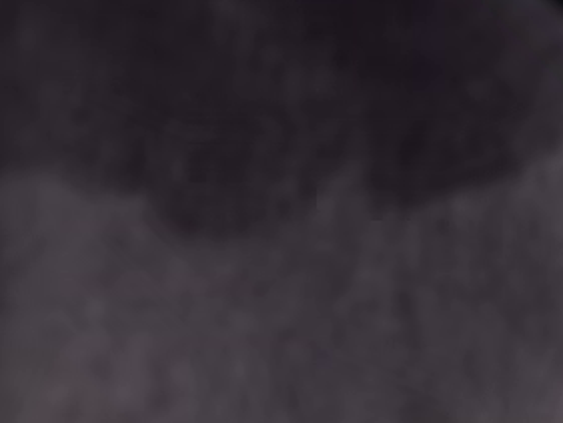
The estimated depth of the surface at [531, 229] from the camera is 5.5 cm.
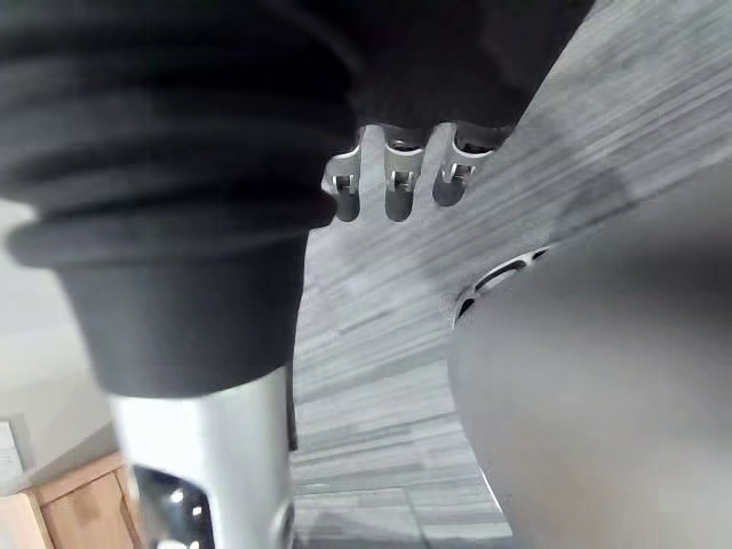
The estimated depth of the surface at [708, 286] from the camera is 9.7 cm.
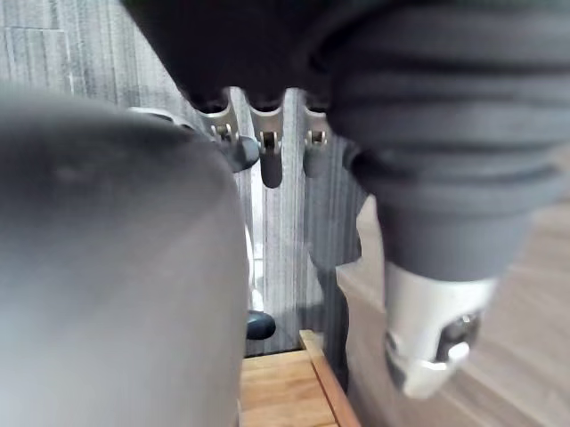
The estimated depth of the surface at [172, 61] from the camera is 7.4 cm.
